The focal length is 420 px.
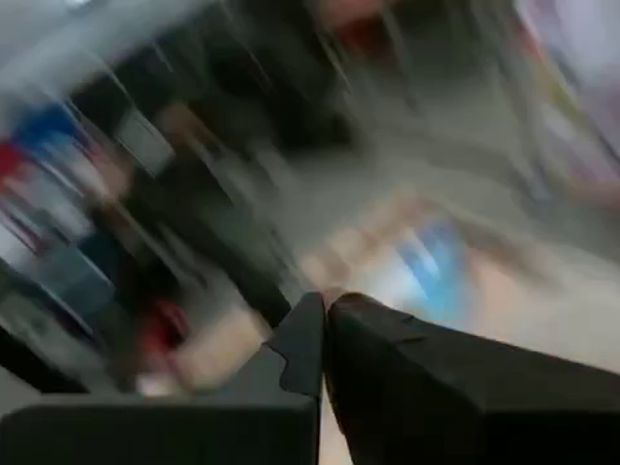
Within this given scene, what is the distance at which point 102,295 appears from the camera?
8.368 ft

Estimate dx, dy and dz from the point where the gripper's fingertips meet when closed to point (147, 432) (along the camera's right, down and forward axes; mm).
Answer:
(-17, -2, -75)

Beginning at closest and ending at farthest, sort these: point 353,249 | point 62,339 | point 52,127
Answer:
1. point 353,249
2. point 62,339
3. point 52,127

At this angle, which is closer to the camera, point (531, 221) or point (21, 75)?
point (531, 221)

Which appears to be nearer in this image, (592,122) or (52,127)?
(592,122)

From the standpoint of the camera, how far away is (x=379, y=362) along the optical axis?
72 millimetres

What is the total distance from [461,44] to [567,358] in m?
3.463

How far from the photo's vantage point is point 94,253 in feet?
8.159

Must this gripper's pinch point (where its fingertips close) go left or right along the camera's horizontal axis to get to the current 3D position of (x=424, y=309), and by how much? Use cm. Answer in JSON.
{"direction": "right", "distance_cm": 18.9}

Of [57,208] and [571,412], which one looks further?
[57,208]

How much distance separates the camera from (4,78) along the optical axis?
3.075 meters

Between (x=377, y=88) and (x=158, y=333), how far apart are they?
2.646 metres

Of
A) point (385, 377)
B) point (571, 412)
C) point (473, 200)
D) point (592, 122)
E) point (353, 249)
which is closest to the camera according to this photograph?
point (571, 412)

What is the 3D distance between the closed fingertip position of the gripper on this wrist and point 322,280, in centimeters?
83.3

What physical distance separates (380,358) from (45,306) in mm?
2872

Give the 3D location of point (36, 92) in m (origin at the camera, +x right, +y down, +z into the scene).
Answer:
(-2.158, -1.108, 3.144)

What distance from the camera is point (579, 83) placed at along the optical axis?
1.377 meters

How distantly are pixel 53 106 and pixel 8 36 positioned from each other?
63.4 cm

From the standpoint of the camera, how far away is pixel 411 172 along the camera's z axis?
2.767 meters

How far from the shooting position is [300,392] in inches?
2.30

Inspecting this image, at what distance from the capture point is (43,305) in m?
2.406

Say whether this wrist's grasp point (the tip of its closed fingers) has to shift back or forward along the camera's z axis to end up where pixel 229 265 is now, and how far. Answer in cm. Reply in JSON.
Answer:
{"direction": "forward", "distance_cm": 61.1}

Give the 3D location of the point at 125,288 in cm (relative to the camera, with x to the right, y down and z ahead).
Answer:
(-119.9, 36.5, 264.0)

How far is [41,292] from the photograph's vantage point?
2377mm

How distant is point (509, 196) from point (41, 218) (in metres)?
2.588

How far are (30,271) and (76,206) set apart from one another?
1.528ft

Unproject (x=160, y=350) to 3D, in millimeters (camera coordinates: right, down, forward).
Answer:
(-799, 631, 2179)
